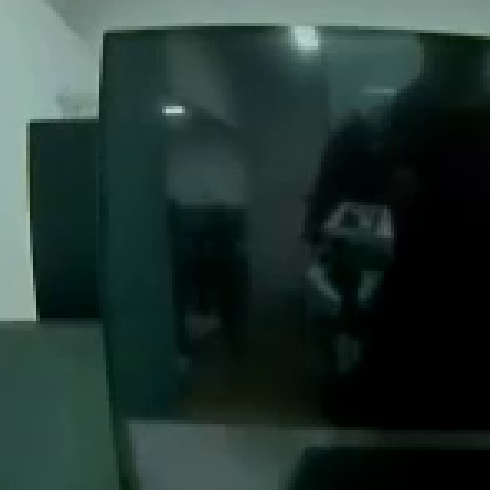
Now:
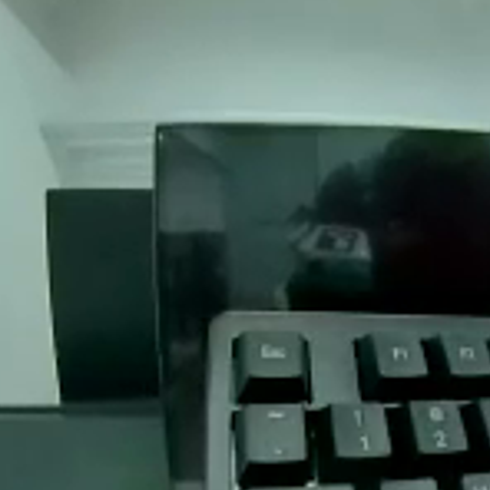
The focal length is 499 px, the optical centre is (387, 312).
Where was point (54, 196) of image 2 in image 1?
[36, 128]
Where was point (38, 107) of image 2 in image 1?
[52, 74]
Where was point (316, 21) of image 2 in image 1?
out of view
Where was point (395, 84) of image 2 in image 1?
hidden
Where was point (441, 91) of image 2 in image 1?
hidden
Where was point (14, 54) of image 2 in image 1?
[30, 25]
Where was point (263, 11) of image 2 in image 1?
out of view
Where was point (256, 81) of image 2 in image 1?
hidden
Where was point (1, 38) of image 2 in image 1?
[17, 9]
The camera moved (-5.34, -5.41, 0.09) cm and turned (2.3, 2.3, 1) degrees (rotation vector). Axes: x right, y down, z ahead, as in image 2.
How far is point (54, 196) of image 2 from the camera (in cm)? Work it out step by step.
Same point in image 1: (36, 128)
Lens distortion: too large to triangulate
Estimated depth ~ 44.9 cm
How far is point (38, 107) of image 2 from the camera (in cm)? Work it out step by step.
Same point in image 1: (52, 74)
Lens distortion: too large to triangulate
Estimated depth ~ 244.3 cm
